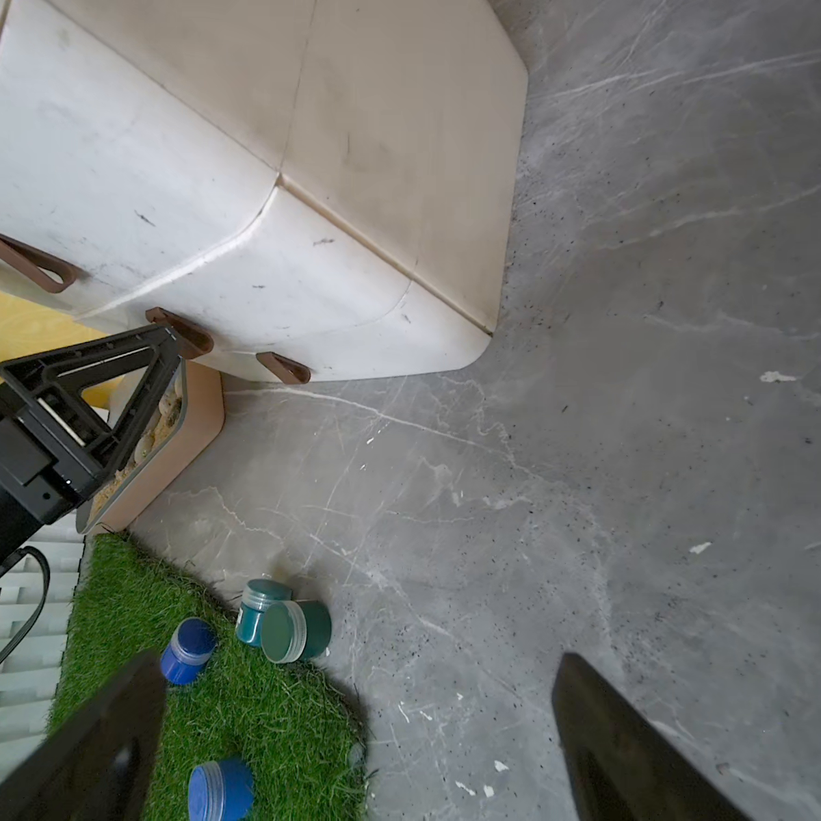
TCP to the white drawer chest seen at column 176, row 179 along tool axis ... 4 in
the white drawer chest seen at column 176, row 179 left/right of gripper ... left
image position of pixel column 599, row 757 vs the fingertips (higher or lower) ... lower
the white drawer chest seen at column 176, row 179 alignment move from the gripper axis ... left 2 in, then up 3 in
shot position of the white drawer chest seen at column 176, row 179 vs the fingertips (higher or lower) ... higher
